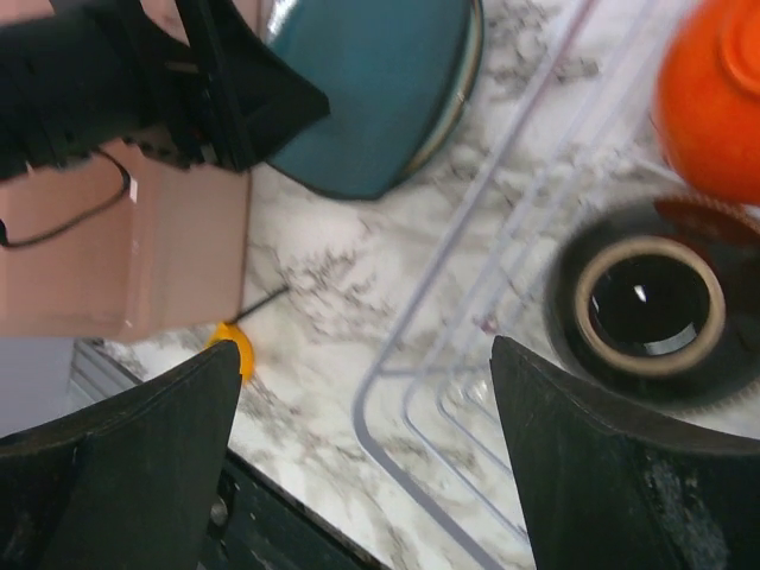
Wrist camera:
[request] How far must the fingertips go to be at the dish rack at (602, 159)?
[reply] Distance is 8.3 in.
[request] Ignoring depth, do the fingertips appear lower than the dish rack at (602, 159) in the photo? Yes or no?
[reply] Yes.
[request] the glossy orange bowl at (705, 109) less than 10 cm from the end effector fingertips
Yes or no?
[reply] No.
